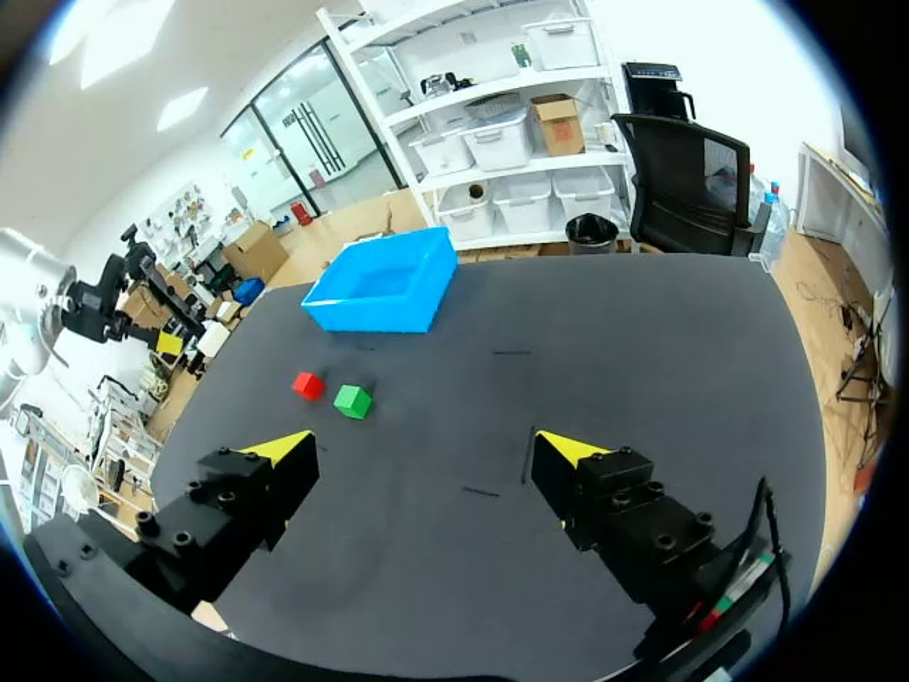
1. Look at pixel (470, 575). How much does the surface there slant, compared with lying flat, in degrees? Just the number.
0
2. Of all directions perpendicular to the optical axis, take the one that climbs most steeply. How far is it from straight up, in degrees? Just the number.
45
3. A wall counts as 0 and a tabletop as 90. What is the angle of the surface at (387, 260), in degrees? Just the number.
7
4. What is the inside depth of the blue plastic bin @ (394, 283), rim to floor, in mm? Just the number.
70
